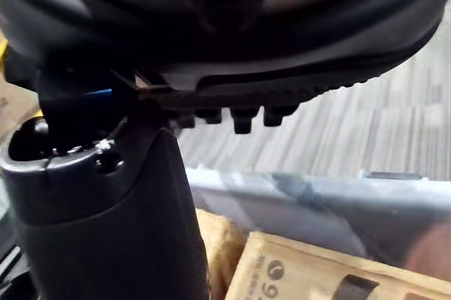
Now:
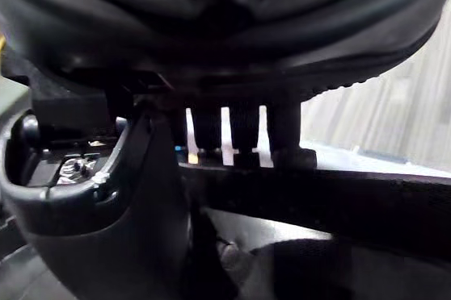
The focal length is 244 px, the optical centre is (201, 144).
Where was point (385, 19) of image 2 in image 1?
on the gripper
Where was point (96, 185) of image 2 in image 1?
moved
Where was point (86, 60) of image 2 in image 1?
on the gripper
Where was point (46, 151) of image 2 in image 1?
moved
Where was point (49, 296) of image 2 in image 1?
out of view
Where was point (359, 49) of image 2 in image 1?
on the gripper
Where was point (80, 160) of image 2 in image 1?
moved
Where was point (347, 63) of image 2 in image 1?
on the gripper
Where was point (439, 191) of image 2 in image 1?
moved
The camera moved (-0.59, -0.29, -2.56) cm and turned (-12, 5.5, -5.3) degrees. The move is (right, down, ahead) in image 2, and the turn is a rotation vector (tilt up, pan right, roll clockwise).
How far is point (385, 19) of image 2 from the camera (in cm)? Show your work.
In image 1: it moves with the camera, so can't triangulate
Depth ~ 5.2 cm
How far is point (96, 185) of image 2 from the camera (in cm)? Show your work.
In image 1: it moved, so can't triangulate
Depth ~ 5.0 cm
